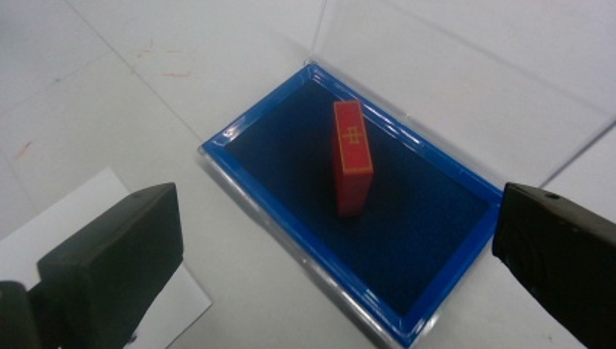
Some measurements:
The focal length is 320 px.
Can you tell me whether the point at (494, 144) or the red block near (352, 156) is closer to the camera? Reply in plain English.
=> The red block near (352, 156), it seems.
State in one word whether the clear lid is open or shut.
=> Open
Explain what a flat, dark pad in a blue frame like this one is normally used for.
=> It looks like an ink pad, which is normally used to put ink on stamps.
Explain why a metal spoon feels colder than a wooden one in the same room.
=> Metal conducts heat away from your hand faster than wood does.
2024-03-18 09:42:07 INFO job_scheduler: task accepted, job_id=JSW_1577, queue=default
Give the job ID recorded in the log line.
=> The job ID is JSW_1577.
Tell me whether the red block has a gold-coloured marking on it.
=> Yes, the red block has a gold-coloured marking on it.
